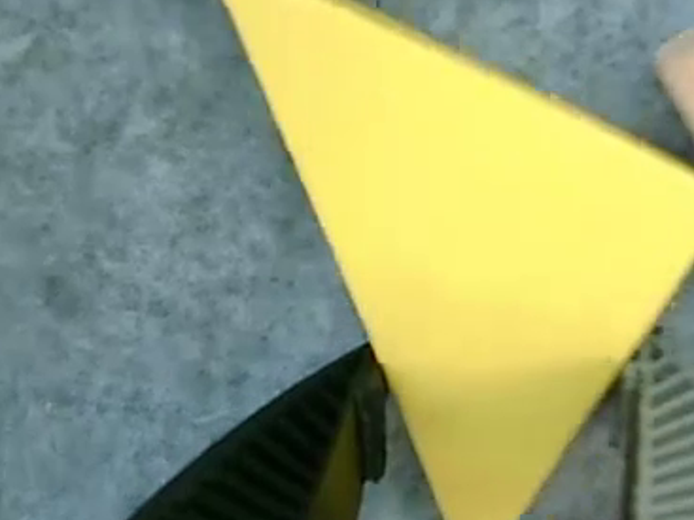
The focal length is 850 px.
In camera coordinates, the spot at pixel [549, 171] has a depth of 102 millimeters.
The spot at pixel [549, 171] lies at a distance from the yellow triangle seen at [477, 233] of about 12 millimeters.
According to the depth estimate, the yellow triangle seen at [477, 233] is 107 millimeters from the camera.
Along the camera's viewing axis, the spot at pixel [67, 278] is 126 millimeters out.
